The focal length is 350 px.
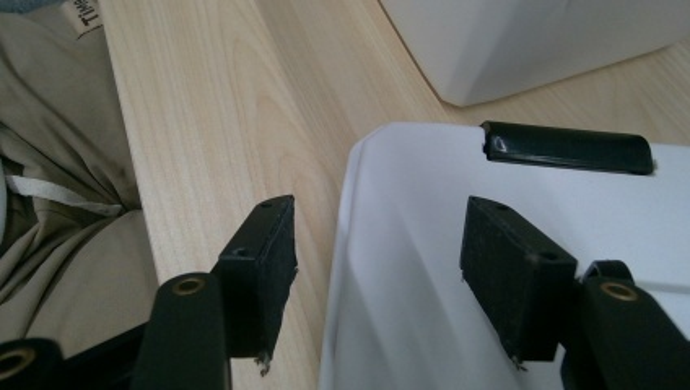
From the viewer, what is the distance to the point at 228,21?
206 mm

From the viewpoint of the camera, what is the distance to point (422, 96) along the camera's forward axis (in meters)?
0.191

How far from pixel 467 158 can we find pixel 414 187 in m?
0.028

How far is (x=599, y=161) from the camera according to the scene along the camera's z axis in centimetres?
14.9

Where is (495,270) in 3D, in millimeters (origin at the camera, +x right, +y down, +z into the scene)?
(36, 18, 83)

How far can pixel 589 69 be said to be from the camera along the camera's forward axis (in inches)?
7.57

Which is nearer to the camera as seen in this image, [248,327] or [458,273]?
[248,327]

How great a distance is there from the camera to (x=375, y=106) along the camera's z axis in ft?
0.617

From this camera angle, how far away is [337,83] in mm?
193

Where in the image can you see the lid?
[570, 244]

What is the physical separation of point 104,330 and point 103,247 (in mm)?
65

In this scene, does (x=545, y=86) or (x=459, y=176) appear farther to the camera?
(x=545, y=86)

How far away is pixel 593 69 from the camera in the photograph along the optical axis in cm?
19.4

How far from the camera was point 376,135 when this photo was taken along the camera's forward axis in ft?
0.498

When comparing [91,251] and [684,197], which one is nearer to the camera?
[684,197]

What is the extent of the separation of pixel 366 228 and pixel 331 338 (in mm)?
46

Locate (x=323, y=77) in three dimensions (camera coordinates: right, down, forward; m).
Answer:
(-0.011, -0.066, 0.194)

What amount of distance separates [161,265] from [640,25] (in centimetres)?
24.9
